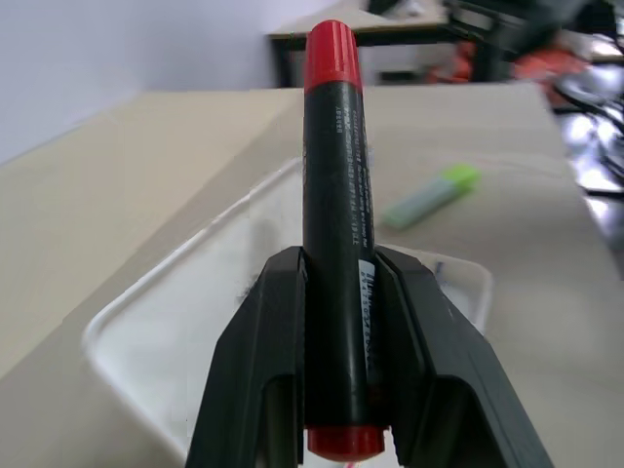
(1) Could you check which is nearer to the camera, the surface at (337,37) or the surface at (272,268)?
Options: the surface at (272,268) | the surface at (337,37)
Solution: the surface at (272,268)
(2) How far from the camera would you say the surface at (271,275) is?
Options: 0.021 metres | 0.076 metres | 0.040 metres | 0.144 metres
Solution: 0.076 metres
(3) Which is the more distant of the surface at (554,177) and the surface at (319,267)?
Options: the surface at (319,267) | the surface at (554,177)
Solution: the surface at (554,177)
